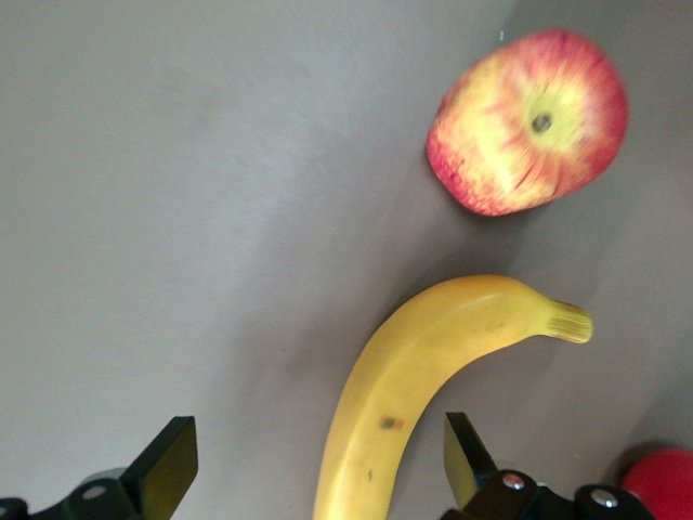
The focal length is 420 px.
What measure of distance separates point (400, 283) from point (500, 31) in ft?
0.442

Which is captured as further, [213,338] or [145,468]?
[213,338]

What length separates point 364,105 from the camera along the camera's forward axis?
0.208 m

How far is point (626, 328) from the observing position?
0.225 m

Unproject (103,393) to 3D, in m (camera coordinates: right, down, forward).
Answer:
(-0.129, 0.068, 0.218)

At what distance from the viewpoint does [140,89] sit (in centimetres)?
20.3

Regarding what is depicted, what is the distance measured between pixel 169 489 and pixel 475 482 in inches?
3.57

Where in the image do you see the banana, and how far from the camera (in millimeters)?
(417, 402), 189 millimeters

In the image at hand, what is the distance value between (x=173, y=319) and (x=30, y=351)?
0.076 m

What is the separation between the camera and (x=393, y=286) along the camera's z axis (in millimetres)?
218

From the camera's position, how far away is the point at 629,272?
222 mm

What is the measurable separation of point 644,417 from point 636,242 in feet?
0.323

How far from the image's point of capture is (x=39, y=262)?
21.0 cm

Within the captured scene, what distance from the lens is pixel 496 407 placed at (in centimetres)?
22.8

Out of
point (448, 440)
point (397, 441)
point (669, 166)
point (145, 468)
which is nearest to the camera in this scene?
point (145, 468)

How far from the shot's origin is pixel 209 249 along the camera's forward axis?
0.697 feet

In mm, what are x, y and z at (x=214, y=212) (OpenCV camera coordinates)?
(-68, -26, 211)

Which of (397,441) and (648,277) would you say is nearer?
(397,441)

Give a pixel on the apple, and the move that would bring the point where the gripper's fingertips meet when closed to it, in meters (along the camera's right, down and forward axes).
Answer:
[530, 121], offset (0.076, -0.114, -0.012)
